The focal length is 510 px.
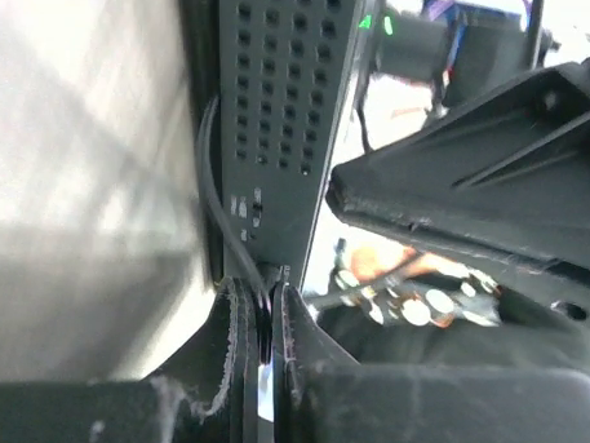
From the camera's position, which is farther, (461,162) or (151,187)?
(461,162)

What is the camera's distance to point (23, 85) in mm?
62

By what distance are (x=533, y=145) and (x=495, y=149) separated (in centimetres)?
1.1

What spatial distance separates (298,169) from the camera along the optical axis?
12.1 cm

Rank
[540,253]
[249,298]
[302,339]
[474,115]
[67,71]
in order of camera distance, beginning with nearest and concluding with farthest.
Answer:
[67,71] → [302,339] → [249,298] → [540,253] → [474,115]

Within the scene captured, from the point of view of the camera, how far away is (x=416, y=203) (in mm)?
147

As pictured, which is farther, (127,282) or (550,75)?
(550,75)

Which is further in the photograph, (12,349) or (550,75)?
(550,75)

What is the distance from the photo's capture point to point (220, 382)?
0.239 feet

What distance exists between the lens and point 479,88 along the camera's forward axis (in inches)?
16.94

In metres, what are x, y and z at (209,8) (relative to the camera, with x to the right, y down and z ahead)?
(-0.017, -0.042, 0.099)

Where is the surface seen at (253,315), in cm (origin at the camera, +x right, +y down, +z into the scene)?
(-0.9, 2.1, 11.4)

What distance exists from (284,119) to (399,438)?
86mm

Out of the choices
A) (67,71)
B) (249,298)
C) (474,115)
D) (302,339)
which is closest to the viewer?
(67,71)

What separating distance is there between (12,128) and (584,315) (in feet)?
0.511

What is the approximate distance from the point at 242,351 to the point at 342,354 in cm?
1.8

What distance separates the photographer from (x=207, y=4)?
98 millimetres

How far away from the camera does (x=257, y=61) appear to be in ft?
0.329

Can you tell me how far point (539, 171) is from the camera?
0.154m

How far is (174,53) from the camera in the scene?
10.1 cm

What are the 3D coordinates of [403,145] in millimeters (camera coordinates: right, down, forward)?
(34, -24, 162)

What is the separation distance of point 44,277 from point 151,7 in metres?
0.049

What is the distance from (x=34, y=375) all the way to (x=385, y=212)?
104mm
